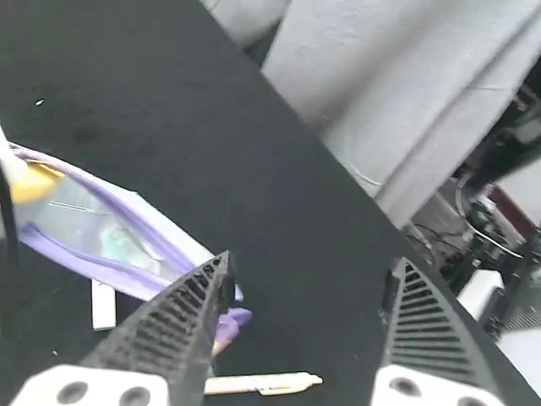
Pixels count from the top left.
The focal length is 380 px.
Input: depth from camera for the surface at (x=493, y=31)
A. 15.9 inches
B. 8.1 inches
Output: A.
Input: Does the surface at (x=137, y=139) or the surface at (x=324, y=40) sit farther from the camera?
A. the surface at (x=137, y=139)
B. the surface at (x=324, y=40)
Output: B.
Input: For the surface at (x=387, y=198) and the surface at (x=211, y=139), which is farther from the camera?
A. the surface at (x=387, y=198)
B. the surface at (x=211, y=139)
Output: A.
Input: Does the camera see the surface at (x=161, y=104) at a greater distance than the surface at (x=190, y=330)?
A. Yes
B. No
Output: A.
Input: Q: distance between the surface at (x=387, y=198) and the surface at (x=324, y=40)?
A. 9.7 inches
B. 15.7 inches
C. 6.0 inches
D. 25.4 inches
Output: A.
Input: How far does the surface at (x=211, y=139) sit from the surface at (x=161, y=104)?
A. 4.1 inches
B. 9.3 inches
C. 2.7 inches
D. 6.1 inches
Output: C.
Input: What's the as-the-crow-flies distance from the surface at (x=137, y=139) to the surface at (x=493, y=31)?
A. 24.3 inches
B. 15.4 inches
C. 9.8 inches
Output: B.
